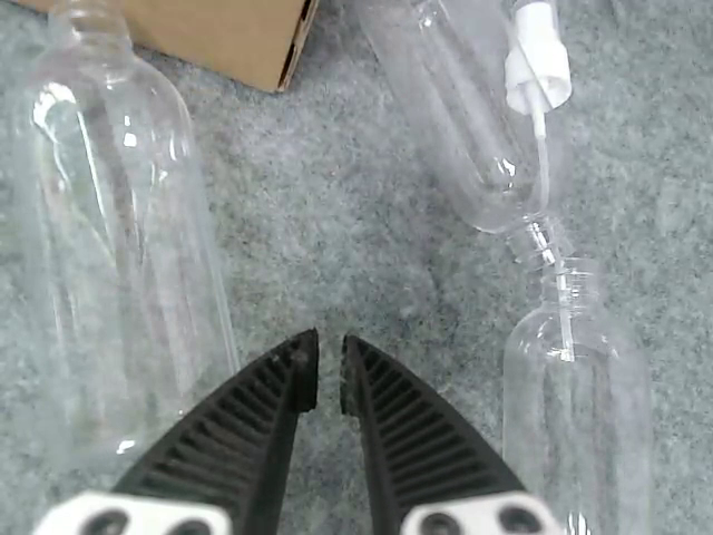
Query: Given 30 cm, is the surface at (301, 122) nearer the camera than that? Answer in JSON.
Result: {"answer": true}
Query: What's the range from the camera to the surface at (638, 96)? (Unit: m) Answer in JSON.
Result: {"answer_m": 0.226}
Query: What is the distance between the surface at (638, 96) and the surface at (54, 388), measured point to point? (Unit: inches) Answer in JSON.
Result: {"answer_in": 9.8}
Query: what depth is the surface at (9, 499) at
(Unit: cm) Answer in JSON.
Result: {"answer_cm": 12.5}
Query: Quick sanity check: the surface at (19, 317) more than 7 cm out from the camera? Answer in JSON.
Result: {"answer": true}
